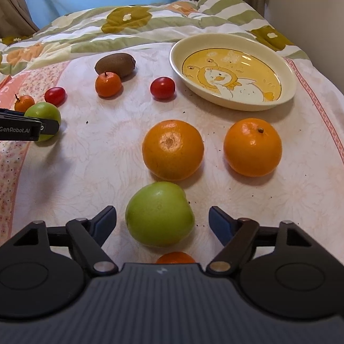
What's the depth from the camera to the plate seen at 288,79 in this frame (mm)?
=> Roughly 247 millimeters
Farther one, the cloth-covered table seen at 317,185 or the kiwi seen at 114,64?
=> The kiwi
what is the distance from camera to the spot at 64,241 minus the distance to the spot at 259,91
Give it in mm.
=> Roughly -175 millimeters
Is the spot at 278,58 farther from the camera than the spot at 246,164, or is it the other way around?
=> The spot at 278,58
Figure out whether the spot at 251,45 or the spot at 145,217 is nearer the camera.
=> The spot at 145,217
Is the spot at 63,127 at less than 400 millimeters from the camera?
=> Yes
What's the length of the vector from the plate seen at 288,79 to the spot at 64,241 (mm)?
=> Roughly 340 millimeters
